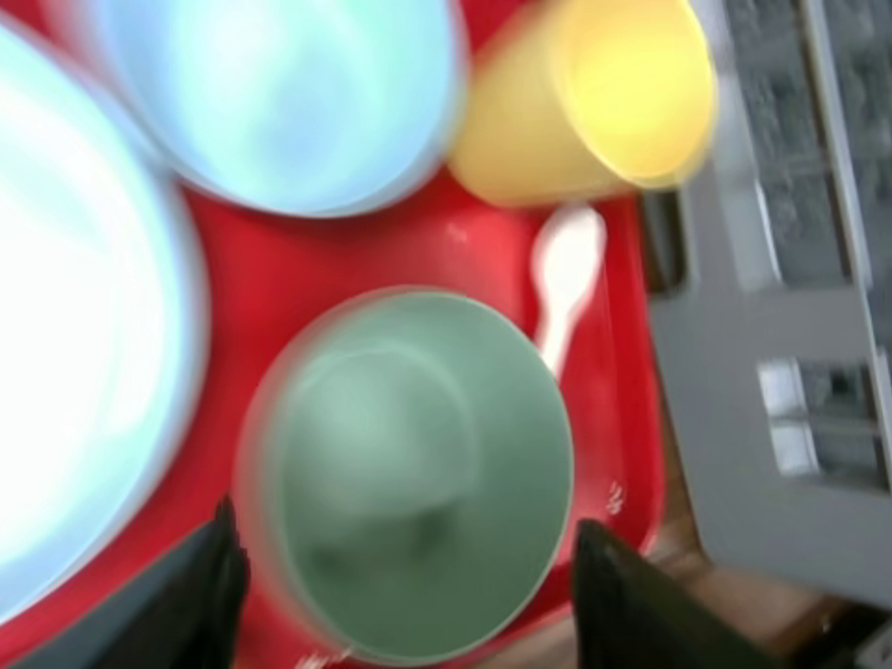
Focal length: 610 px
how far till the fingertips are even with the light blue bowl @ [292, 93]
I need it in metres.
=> Around 0.172 m forward.
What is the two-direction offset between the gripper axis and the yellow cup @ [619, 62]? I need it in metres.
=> The gripper should go 0.080 m to the right and 0.066 m up.
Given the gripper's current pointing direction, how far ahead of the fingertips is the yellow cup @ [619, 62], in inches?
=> About 7.0 in.
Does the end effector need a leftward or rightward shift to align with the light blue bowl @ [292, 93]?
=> It's left for the light blue bowl @ [292, 93].
